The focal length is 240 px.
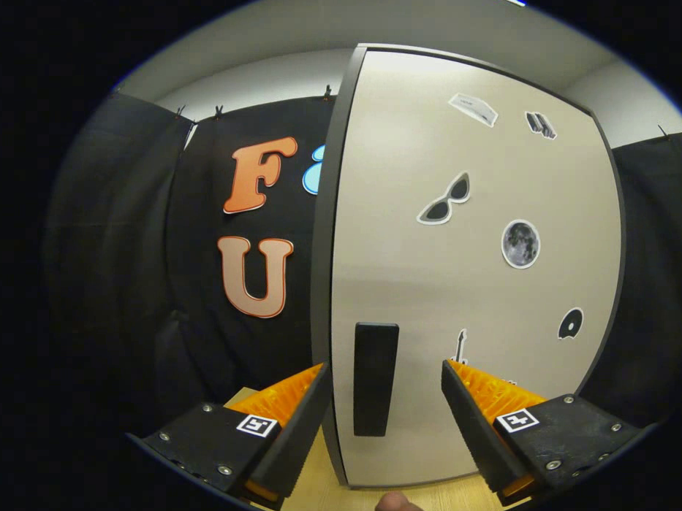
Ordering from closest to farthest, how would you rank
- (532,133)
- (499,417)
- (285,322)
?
(499,417), (532,133), (285,322)

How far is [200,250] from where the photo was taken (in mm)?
788

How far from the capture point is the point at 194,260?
0.793m

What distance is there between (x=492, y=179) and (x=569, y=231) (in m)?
0.124

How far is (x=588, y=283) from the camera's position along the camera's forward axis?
0.174m

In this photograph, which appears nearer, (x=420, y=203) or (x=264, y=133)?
(x=420, y=203)

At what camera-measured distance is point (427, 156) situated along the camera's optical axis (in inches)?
7.31

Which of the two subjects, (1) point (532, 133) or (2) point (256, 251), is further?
(2) point (256, 251)

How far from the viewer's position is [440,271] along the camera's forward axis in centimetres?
19.0

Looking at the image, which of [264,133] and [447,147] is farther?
[264,133]

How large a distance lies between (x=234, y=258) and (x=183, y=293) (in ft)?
1.066

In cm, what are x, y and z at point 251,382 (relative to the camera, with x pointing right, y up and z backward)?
(-38.0, -56.1, -77.6)

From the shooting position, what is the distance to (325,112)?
2.451ft

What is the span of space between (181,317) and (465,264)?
40.64 inches

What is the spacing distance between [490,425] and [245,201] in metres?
0.849

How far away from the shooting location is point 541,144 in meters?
0.171

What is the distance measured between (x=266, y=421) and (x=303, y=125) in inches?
36.51

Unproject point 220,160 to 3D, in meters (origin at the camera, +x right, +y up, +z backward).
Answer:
(-0.489, 0.424, -0.785)

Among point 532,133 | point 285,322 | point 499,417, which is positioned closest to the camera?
point 499,417

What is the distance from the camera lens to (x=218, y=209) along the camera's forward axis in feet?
2.549

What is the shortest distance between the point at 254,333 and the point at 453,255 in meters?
0.774

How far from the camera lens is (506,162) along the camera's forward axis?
17.9 cm

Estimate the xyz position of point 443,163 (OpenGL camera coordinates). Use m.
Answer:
(0.087, 0.096, -0.185)
